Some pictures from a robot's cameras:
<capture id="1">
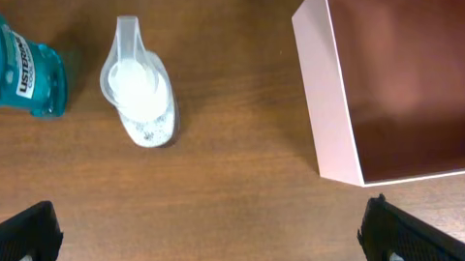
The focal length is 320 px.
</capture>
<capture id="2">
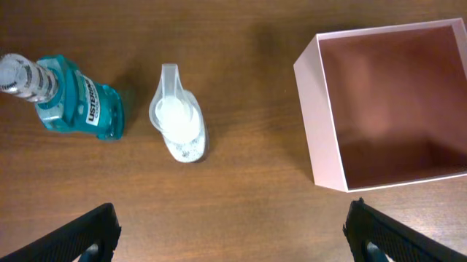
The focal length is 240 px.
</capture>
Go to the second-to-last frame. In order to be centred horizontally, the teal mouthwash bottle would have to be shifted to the right.
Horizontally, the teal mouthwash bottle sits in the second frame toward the left.
